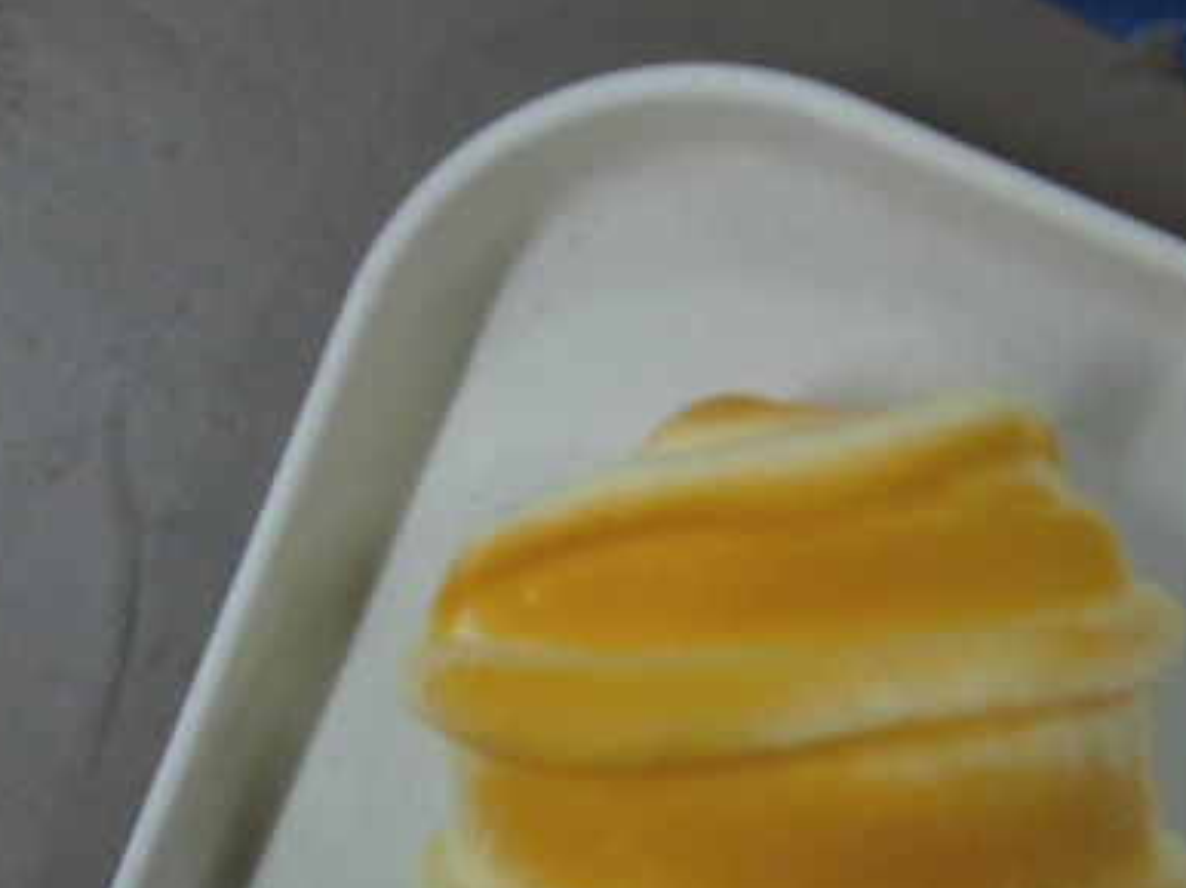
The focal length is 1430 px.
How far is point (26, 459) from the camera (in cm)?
14.8
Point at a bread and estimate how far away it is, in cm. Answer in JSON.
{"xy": [797, 788], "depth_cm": 10.1}
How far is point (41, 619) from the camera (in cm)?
15.0
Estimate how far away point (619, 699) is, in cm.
10.2
